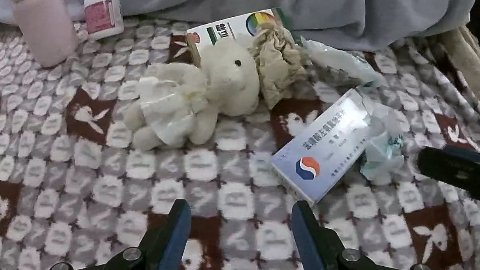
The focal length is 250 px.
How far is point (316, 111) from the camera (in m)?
0.218
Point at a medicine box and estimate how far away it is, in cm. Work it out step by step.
Position in the image: (326, 149)
Edge pixels: (309, 124), (351, 166)
Apparent size = sqrt((351 - 309)^2 + (166 - 124)^2) = 59 px
Real size ≈ 4.5 cm
Depth = focal length * real size / apparent size = 250 * 4.5 / 59 = 19.1 cm
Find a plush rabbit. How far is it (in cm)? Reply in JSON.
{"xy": [203, 100], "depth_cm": 18.4}
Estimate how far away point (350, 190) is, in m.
0.182
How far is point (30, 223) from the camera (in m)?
0.145
